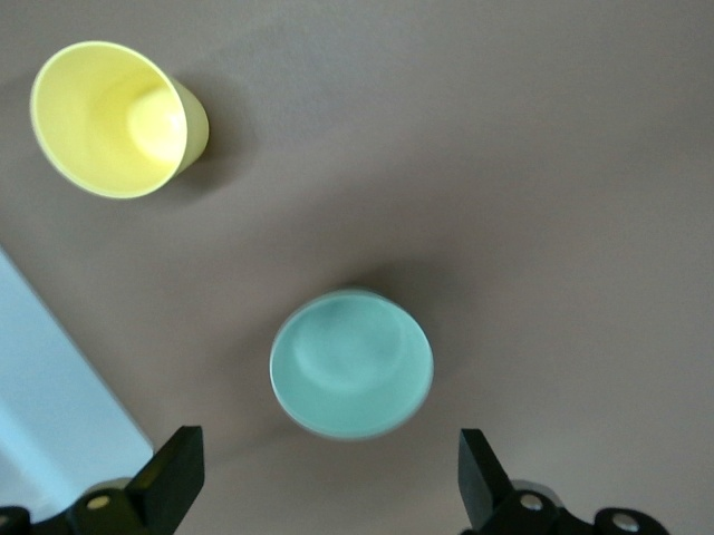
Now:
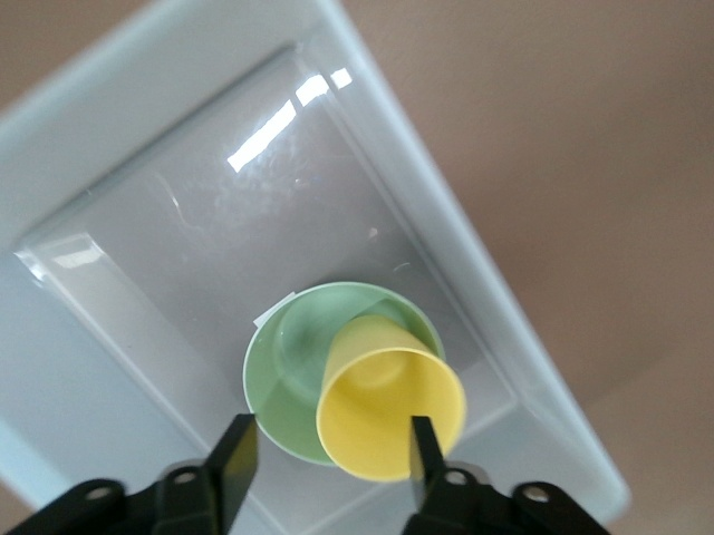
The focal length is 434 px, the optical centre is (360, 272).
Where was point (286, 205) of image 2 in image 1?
out of view
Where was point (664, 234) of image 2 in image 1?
[255, 337]
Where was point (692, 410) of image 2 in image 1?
[294, 473]
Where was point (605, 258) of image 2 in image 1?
[204, 348]
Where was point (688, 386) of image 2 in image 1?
[289, 455]
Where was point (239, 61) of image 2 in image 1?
out of view
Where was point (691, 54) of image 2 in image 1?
[264, 201]
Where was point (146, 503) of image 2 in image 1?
on the gripper
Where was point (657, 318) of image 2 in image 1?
[256, 400]
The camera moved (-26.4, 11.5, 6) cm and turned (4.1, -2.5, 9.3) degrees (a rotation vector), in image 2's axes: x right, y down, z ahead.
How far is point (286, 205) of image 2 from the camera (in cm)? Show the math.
In image 1: out of view, so can't triangulate
Depth ≈ 26.9 cm
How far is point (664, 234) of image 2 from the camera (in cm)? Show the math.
In image 1: (255, 337)
Lens distortion: small
Without the rotation = (255, 337) rotated by (-4.1, 2.5, -9.3) degrees = (288, 383)
Parallax in x = 288 - 664 = -376 px
Pixels from centre = 288 - 360 = -72 px
Depth = (focal length · move right - pixels from centre · move ahead) / parallax = (434 · (-26.4) - (-72) · 6) / (-376) = (-11457.6 - (-432)) / (-376) = -11025.6 / (-376) = 29.3 cm
